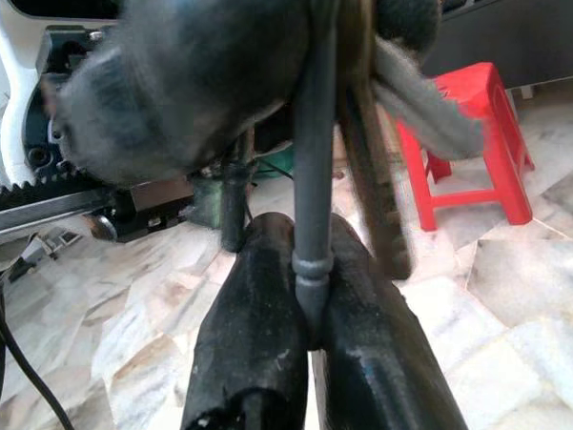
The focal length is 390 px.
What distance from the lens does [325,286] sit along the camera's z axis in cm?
6.4

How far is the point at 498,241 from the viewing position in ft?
3.842

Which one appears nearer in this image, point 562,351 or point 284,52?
point 284,52

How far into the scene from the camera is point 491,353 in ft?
3.023

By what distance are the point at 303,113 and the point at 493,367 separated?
102.8 cm

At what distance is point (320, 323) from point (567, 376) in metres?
1.012

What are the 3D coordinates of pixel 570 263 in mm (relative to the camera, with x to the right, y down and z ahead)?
(743, 127, 1001)

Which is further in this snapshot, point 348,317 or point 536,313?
point 536,313

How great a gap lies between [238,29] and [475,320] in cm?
111.0

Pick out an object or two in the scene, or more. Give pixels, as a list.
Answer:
- thin metal shaft (314, 173)

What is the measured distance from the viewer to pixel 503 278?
1.058m

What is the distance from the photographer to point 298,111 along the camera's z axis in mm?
67

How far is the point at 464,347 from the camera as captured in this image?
0.962m

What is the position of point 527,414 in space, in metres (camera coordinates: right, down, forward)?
(0.499, 0.412, 0.800)

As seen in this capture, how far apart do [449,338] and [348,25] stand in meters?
1.081

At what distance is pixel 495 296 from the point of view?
3.378 feet

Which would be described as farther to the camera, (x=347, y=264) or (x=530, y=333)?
(x=530, y=333)

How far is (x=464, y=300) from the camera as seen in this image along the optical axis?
41.86 inches
